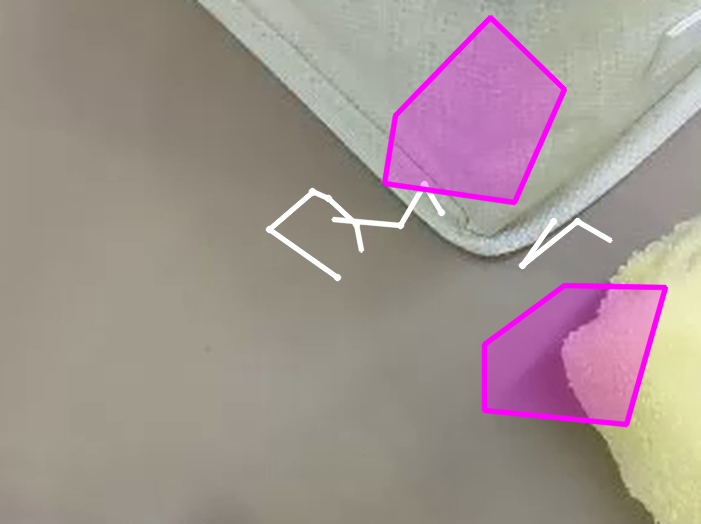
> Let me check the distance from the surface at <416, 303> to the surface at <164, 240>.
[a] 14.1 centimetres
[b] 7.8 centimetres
[b]
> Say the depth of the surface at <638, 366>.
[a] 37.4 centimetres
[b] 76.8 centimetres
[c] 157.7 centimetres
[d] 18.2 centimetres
[d]
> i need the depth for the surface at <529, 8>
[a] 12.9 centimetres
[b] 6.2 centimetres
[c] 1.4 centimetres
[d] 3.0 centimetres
[a]
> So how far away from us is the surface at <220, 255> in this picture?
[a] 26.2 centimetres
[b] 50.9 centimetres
[a]
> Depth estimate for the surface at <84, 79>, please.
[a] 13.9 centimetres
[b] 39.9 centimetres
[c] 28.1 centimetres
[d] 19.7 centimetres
[c]
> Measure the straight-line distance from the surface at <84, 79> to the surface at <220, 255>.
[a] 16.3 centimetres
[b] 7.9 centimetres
[b]
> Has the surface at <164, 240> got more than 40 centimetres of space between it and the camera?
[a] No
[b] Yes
[a]
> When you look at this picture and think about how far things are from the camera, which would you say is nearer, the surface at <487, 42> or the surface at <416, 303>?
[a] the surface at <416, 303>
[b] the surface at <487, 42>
[b]
